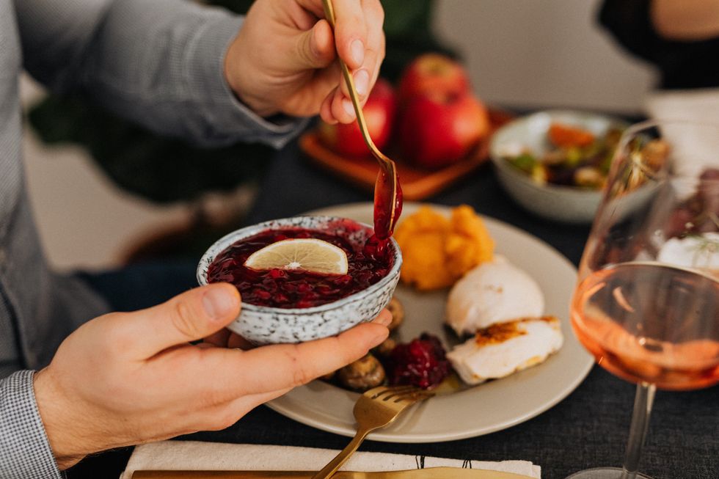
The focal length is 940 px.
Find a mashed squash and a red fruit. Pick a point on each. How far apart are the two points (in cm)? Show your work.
Mashed squash: pixel (442, 246), depth ≈ 68.4 cm
Red fruit: pixel (442, 128), depth ≈ 83.2 cm
Gap in the image plane ≈ 10.4 cm
Depth gap = 83.2 − 68.4 = 14.8 cm
Total distance = √(gap in the image plane² + depth gap²) = √(10.4² + 14.8²) = 18.1 cm
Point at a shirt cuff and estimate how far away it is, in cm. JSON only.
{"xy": [221, 93], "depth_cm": 70.8}
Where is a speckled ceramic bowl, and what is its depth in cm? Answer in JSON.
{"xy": [315, 316], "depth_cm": 50.0}
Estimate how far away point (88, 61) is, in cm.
77.9
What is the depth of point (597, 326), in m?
0.489
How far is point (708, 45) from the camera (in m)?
0.949
